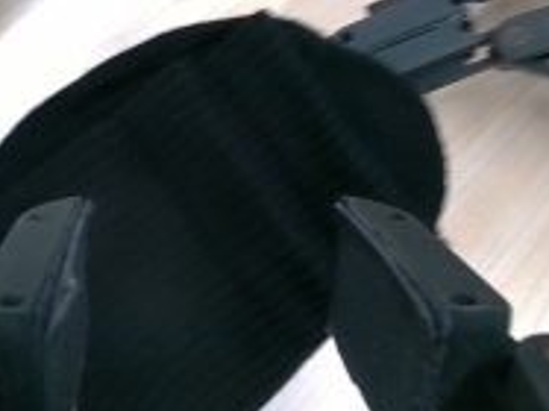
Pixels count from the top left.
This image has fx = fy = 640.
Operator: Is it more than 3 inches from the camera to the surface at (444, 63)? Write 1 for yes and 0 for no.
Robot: 1
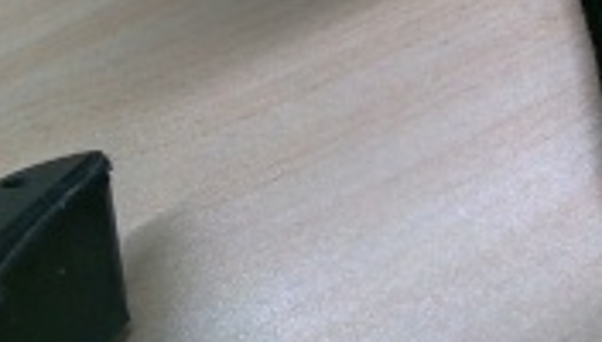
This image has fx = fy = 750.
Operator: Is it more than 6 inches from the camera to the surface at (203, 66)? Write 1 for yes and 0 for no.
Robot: 0
